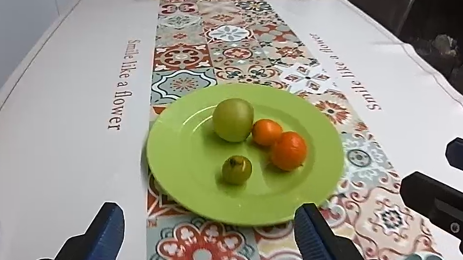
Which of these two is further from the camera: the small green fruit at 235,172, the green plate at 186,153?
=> the green plate
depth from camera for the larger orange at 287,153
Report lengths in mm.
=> 298mm
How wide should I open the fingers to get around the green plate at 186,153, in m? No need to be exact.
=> 0.21m
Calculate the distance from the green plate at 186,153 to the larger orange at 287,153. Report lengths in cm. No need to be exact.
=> 11cm
